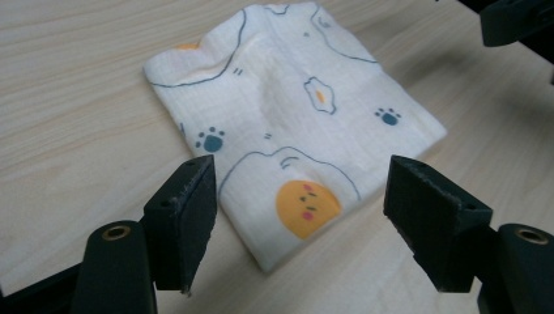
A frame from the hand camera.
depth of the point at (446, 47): 279 millimeters
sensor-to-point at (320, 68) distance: 200 millimeters
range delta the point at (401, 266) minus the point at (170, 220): 89 millimeters
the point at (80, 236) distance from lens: 130 millimeters
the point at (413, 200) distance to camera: 84 millimeters
